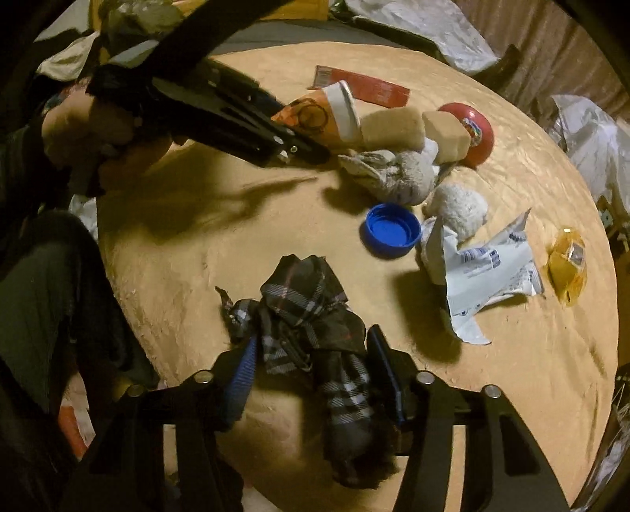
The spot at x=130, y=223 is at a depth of 0.16 m.
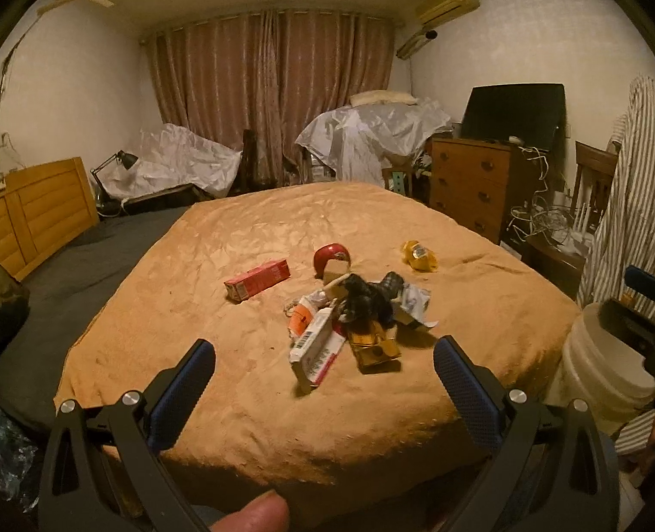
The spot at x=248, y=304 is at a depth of 0.47 m.
